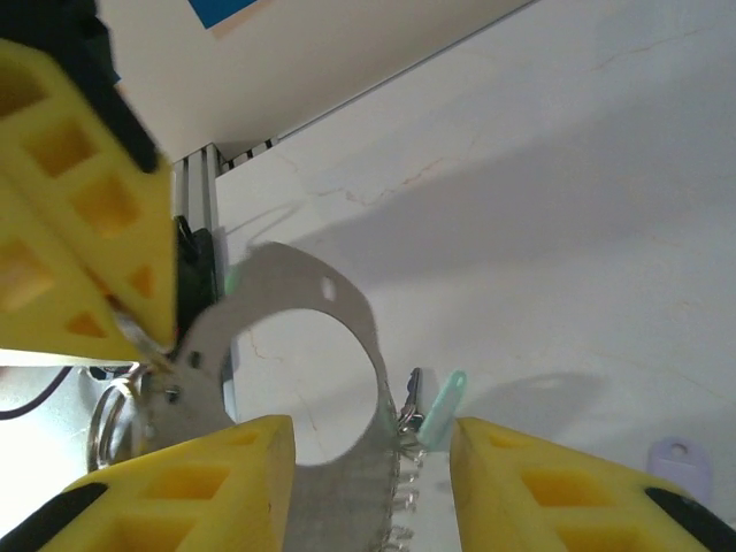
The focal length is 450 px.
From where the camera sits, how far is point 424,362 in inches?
11.30

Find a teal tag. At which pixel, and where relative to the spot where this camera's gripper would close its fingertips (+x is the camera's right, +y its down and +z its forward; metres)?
[444, 407], offset (0.044, 0.043, 0.169)

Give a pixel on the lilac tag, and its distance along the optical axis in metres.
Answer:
[679, 462], 0.200 metres

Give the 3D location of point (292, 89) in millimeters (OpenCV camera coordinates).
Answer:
(-103, -262, 632)

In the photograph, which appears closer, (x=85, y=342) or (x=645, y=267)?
(x=85, y=342)

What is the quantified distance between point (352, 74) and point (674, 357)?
1.832 feet

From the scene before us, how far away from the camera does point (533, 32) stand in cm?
50.3

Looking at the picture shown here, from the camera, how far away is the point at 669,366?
23.1 cm

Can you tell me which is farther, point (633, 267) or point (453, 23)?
point (453, 23)

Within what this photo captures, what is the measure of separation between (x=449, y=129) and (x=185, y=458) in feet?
1.398

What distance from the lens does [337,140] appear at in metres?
0.515

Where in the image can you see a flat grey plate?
[345, 334]

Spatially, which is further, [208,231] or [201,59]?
[201,59]

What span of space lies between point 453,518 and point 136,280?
203 millimetres

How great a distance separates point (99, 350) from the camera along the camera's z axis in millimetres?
83

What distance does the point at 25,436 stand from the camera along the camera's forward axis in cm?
39.0

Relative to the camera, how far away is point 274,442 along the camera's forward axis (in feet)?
0.260

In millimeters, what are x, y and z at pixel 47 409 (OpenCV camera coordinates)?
(-285, 120, 400)

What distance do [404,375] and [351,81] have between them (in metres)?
0.503

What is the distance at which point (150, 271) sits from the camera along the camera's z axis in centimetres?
8.8
